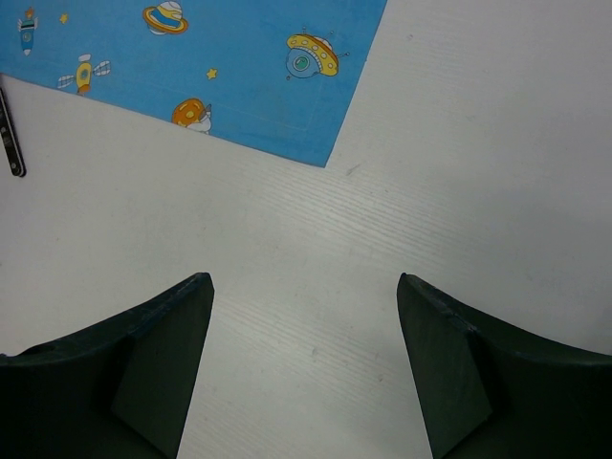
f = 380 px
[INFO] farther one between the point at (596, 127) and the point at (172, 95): the point at (172, 95)
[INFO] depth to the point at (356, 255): 0.294 m
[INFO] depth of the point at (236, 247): 0.324 m
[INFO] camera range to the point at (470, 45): 0.287 m
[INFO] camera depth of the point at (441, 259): 0.276 m
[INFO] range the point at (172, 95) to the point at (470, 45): 0.266 m
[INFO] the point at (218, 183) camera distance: 0.336 m
